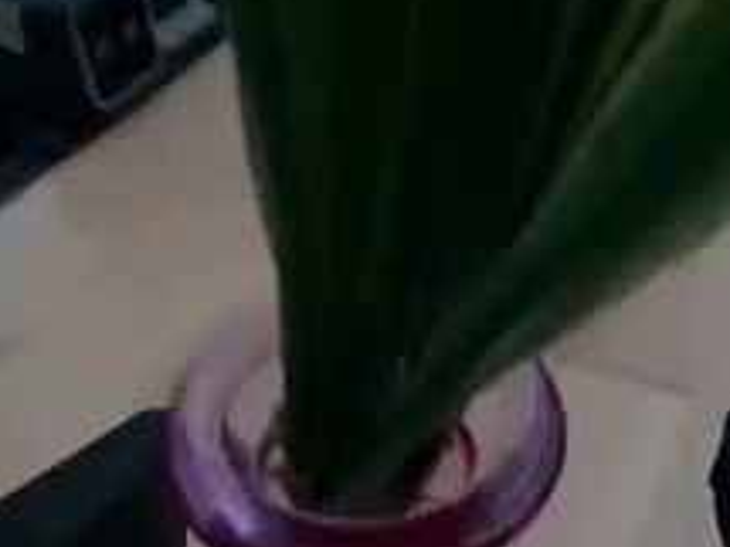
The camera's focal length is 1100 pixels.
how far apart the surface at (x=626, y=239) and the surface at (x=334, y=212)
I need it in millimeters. Roughly 21 mm.
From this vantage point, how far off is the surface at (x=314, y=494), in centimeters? Its depth is about 9.5 cm.
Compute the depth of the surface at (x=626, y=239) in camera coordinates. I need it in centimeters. Depth: 7.7 cm.
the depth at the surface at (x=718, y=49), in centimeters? Roughly 6.9 cm.
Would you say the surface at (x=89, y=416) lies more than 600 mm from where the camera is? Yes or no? No.
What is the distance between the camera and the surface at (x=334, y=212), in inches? Maybe 3.2 in.
